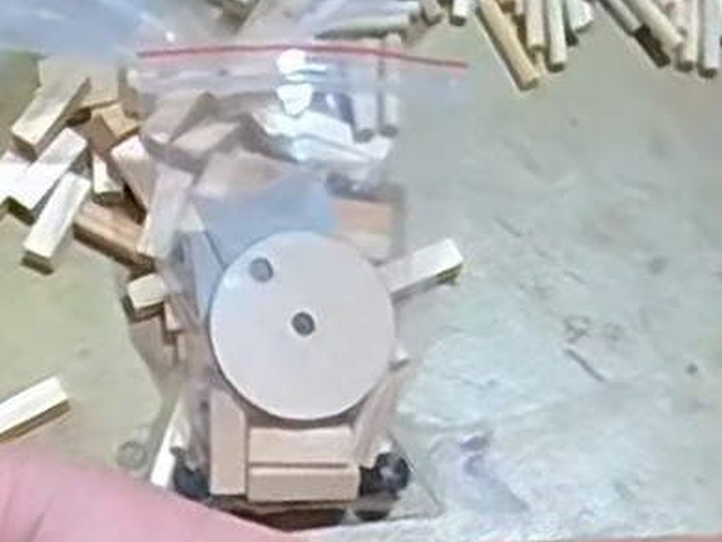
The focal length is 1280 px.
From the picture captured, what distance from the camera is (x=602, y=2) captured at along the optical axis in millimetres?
372

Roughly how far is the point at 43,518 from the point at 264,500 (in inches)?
2.68

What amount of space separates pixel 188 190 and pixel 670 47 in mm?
145

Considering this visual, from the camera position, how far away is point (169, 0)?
354 mm

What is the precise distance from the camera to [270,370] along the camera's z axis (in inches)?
11.31

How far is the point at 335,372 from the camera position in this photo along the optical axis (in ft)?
0.96

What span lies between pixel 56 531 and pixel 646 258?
0.600 feet

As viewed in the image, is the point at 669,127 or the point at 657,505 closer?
the point at 657,505

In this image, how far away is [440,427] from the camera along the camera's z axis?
0.32m

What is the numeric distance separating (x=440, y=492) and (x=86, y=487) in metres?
0.10

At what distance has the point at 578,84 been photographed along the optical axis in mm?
364

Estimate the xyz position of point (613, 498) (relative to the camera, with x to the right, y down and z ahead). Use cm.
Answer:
(6.3, 5.7, 32.1)

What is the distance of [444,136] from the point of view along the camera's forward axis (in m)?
0.35

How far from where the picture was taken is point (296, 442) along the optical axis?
0.957 ft

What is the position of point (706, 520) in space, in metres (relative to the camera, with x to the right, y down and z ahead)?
(0.086, 0.062, 0.319)

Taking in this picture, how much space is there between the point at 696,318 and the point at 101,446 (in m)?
0.16

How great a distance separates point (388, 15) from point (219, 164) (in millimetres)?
73

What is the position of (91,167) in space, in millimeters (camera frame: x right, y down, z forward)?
(-72, -27, 339)

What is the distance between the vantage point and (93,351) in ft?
1.07
